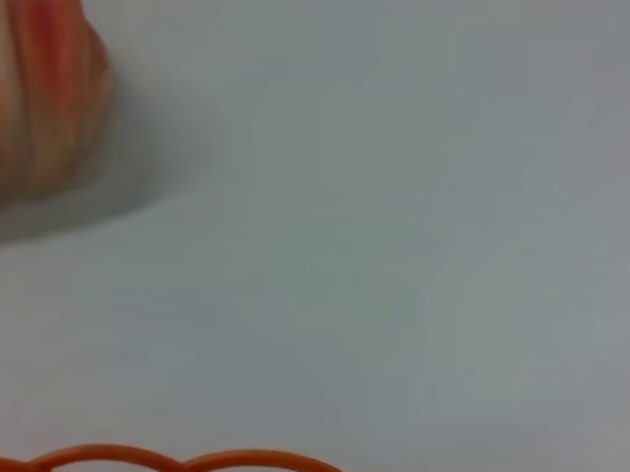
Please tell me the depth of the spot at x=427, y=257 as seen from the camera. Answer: Seen from the camera, the spot at x=427, y=257 lies at a depth of 26.3 cm.
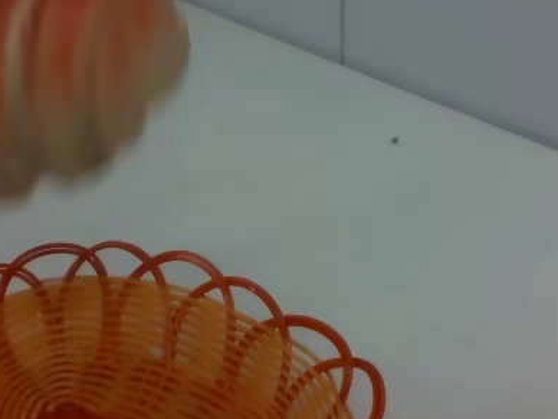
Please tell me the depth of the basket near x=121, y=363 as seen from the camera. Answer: Seen from the camera, the basket near x=121, y=363 lies at a depth of 33.9 cm.
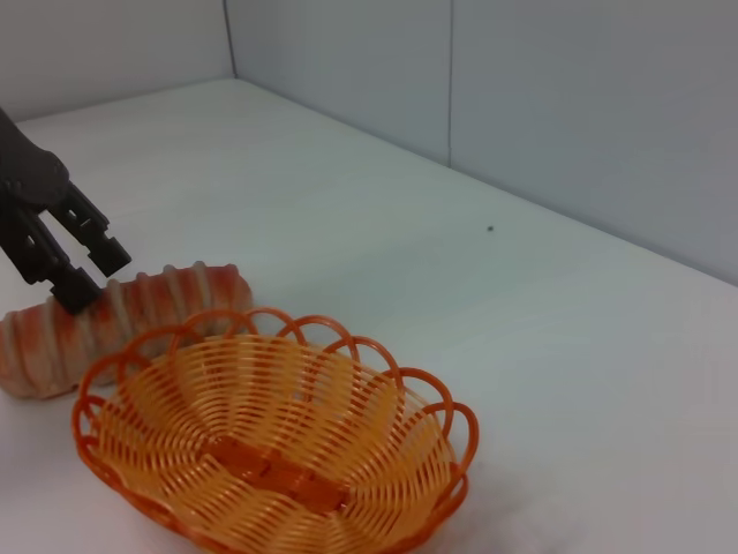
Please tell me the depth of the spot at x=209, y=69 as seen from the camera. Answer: Seen from the camera, the spot at x=209, y=69 lies at a depth of 91.3 cm.
